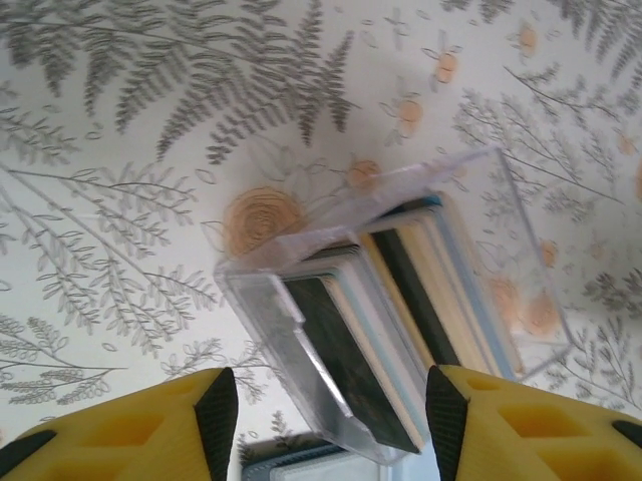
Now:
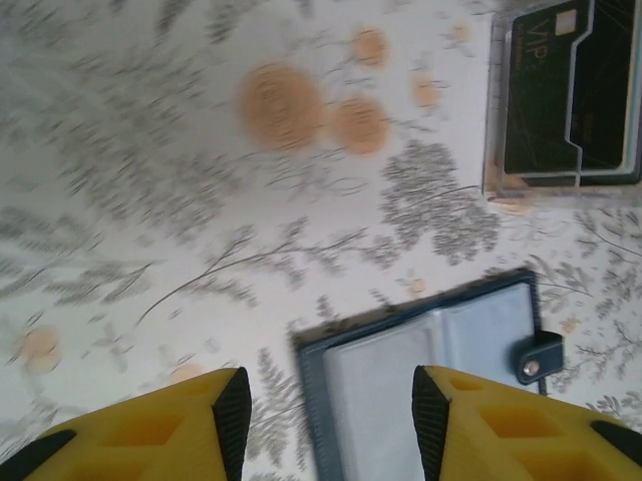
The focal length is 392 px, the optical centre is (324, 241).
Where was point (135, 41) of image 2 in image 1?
[134, 158]
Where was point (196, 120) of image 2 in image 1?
[180, 236]
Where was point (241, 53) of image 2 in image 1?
[235, 175]
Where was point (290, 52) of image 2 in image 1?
[284, 177]
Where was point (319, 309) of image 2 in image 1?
[274, 423]
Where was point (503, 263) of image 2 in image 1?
hidden
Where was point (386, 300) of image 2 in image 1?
hidden
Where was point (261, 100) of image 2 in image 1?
[248, 221]
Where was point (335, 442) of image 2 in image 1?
out of view
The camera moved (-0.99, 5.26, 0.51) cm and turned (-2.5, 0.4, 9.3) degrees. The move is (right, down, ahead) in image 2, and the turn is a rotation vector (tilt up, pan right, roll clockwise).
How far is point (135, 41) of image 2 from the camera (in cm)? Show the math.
Same point in image 1: (134, 158)
Lens distortion: small
Corrected for the turn = (134, 158) rotated by (2.5, -0.4, -9.3) degrees = (117, 172)
Parallax in y = 172 - 41 = 131 px
Pixels from centre = 172 - 241 = -69 px
Depth = (focal length * move down - pixels from centre * move ahead) / parallax = (392 * 5.26 - (-69) * 0.51) / 131 = (2061.92 - (-35.19)) / 131 = 2097.11 / 131 = 16.0 cm
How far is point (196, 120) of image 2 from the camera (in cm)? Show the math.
Same point in image 1: (180, 236)
Lens distortion: small
Corrected for the turn = (180, 236) rotated by (2.5, -0.4, -9.3) degrees = (177, 243)
Parallax in y = 243 - 120 = 123 px
Pixels from centre = 243 - 241 = 2 px
Depth = (focal length * move down - pixels from centre * move ahead) / parallax = (392 * 5.26 - 2 * 0.51) / 123 = (2061.92 - 1.02) / 123 = 2060.9 / 123 = 16.8 cm
